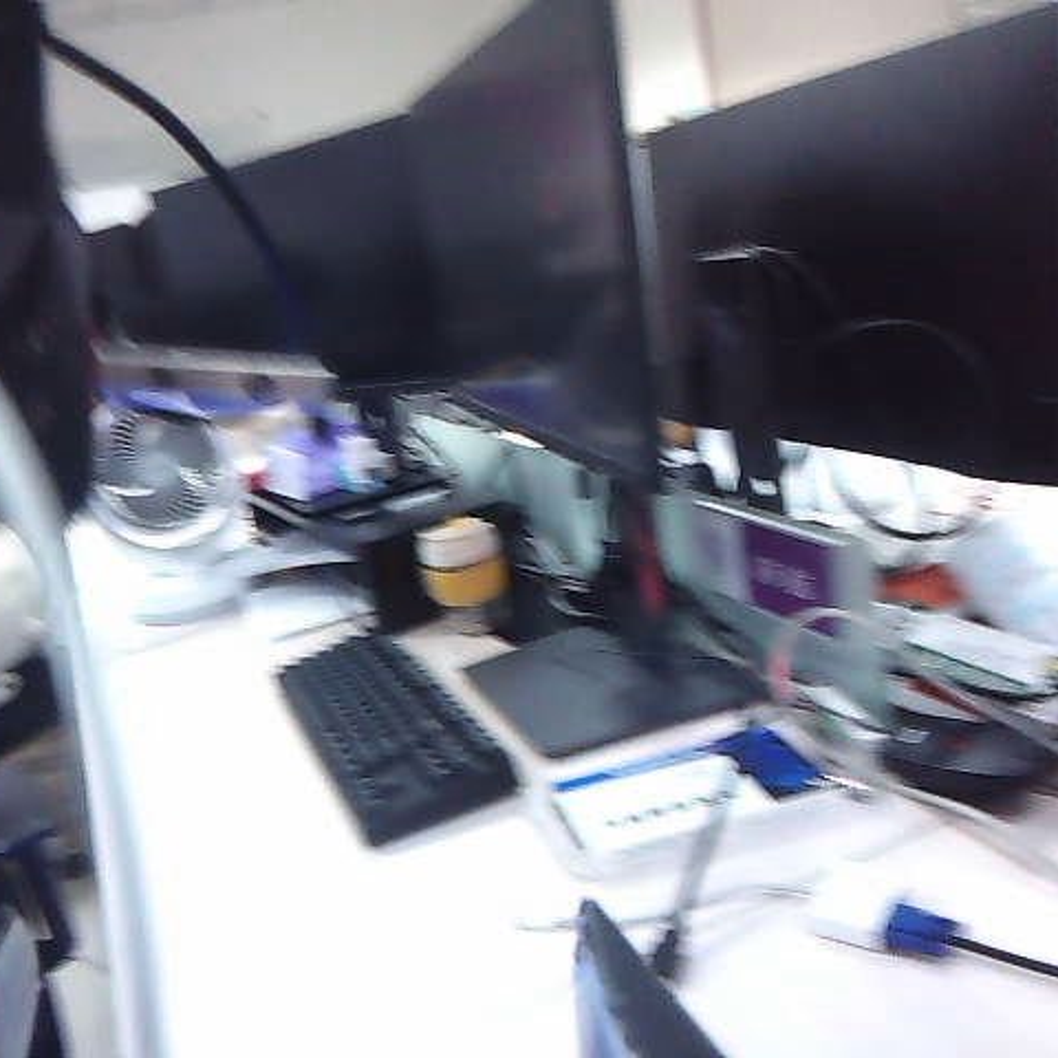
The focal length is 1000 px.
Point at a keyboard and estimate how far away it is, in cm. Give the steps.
Pixel: (408, 761)
Edges: (328, 771), (452, 699)
Span in pixels = √((452 − 328)² + (771 − 699)²) = 143 px
True span ≈ 12.8 cm
Distance = focal length × true span ÷ span in pixels = 1000 × 12.8 ÷ 143 = 89.5 cm
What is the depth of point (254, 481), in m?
1.484
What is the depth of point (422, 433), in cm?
148.5
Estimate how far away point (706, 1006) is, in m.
0.563
